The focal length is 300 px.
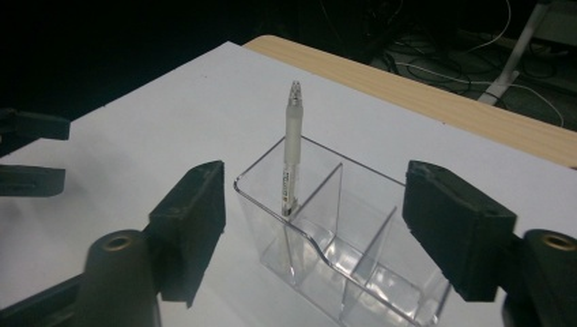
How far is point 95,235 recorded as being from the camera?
28.4 cm

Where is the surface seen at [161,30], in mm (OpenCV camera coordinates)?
(-220, -234, 514)

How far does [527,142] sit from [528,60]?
1732mm

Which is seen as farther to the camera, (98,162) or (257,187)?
(98,162)

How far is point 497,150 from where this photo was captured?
0.318 m

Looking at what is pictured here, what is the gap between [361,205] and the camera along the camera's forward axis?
0.699ft

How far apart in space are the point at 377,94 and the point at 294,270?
1.040 feet

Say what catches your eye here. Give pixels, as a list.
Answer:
- white pen [293,154]
- clear plastic organiser [344,236]

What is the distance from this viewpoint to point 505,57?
166.0 cm

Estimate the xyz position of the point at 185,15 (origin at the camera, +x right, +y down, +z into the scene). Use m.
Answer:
(-0.190, -0.278, 0.550)

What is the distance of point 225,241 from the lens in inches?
10.60

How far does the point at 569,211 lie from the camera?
26.2cm

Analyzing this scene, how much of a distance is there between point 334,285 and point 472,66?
1873 millimetres

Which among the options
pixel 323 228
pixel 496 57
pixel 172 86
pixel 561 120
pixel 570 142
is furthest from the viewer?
pixel 496 57

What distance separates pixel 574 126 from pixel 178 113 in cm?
162.1

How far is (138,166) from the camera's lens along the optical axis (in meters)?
0.342

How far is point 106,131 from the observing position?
39.0 cm

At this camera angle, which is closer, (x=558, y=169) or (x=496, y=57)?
(x=558, y=169)
